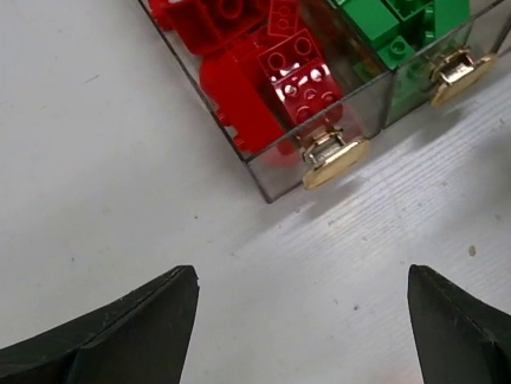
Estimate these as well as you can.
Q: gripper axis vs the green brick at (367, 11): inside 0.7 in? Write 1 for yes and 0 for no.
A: 0
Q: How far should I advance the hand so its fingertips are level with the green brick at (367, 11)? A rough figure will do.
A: Around 7 in forward.
